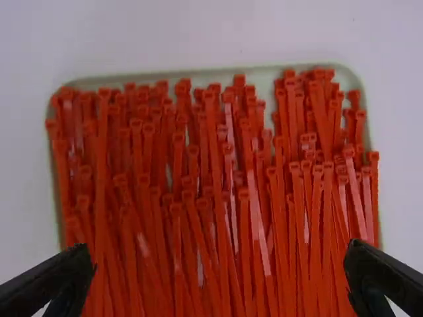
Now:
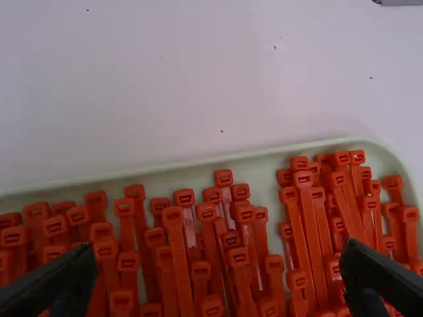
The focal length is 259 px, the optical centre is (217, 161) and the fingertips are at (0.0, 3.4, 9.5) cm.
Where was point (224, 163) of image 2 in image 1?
[241, 70]
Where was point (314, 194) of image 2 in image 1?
[296, 94]
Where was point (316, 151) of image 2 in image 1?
[302, 68]
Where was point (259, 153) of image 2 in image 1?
[263, 65]
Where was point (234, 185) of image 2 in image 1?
[246, 85]
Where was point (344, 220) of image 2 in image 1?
[314, 112]
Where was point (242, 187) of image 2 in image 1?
[251, 86]
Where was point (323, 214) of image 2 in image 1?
[301, 107]
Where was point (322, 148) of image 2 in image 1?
[307, 66]
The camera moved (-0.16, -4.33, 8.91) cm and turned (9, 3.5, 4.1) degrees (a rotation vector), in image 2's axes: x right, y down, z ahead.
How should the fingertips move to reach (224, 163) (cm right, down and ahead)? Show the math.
In image 1: (241, 70)
Lens distortion: small
With the camera's turn undone = (241, 70) rotated by (-9, -3.5, -4.1) degrees = (220, 113)
Parallax in y = 113 - 163 = -50 px
Pixels from centre = 113 - 161 = -48 px
Depth = (focal length * move down - pixels from centre * move ahead) / parallax = (259 * (-4.33) - (-48) * 8.91) / (-50) = (-1121.47 - (-427.68)) / (-50) = -693.79 / (-50) = 13.9 cm
Right of the camera = (x - centre x) * depth / focal length = (224 - 217) * 13.9 / 259 = 0.4 cm
Down from the camera = (y - centre y) * depth / focal length = (163 - 161) * 13.9 / 259 = 0.1 cm
From the fingertips = (right, down, depth) - fingertips = (0.4, 0.1, 13.9) - (0.0, 3.4, 9.5) = (0.4, -3.3, 4.4) cm
If I closed now, would that point be between the fingertips? no
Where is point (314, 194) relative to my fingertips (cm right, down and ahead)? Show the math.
In image 1: (296, 94)
Lens distortion: small
With the camera's turn undone = (296, 94) rotated by (-9, -3.5, -4.1) degrees = (274, 132)
Parallax in y = 132 - 194 = -62 px
Pixels from centre = 132 - 161 = -29 px
Depth = (focal length * move down - pixels from centre * move ahead) / parallax = (259 * (-4.33) - (-29) * 8.91) / (-62) = (-1121.47 - (-258.39)) / (-62) = -863.08 / (-62) = 13.9 cm
Right of the camera = (x - centre x) * depth / focal length = (314 - 217) * 13.9 / 259 = 5.2 cm
Down from the camera = (y - centre y) * depth / focal length = (194 - 161) * 13.9 / 259 = 1.8 cm
From the fingertips = (right, down, depth) - fingertips = (5.2, 1.8, 13.9) - (0.0, 3.4, 9.5) = (5.2, -1.6, 4.4) cm
If I closed now, would that point be between the fingertips? no
